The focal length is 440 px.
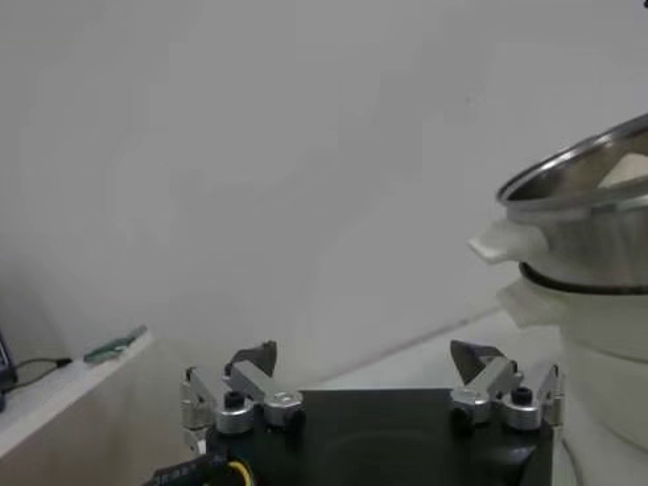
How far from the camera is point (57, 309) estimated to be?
76.8 centimetres

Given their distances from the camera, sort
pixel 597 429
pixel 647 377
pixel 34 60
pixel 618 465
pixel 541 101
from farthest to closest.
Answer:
1. pixel 34 60
2. pixel 541 101
3. pixel 597 429
4. pixel 618 465
5. pixel 647 377

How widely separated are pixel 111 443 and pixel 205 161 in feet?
1.791

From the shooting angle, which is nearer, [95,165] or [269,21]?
[269,21]

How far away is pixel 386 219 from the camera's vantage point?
2.251ft

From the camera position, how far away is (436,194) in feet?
2.204

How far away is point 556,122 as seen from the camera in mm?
637

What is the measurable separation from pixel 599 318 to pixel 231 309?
0.567m

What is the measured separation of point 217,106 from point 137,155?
15.2cm

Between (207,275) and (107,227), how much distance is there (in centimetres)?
18.4

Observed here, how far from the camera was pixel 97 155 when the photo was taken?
0.714 m

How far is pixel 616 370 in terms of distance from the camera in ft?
0.996

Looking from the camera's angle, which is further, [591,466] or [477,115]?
[477,115]

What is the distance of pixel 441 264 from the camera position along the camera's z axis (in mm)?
691

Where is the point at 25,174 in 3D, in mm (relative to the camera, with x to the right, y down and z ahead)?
(-492, -112, 732)

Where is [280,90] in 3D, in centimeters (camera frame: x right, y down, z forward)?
(-6.6, -23.3, 66.8)

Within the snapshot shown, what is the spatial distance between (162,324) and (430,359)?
452mm

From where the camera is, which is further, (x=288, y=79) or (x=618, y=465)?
(x=288, y=79)

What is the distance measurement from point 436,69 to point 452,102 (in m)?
0.054

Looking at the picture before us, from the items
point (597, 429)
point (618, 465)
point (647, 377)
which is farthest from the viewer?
point (597, 429)

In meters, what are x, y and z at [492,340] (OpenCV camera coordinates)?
(0.241, 0.138, 0.606)

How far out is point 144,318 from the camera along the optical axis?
755 mm

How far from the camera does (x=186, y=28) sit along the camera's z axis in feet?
2.194
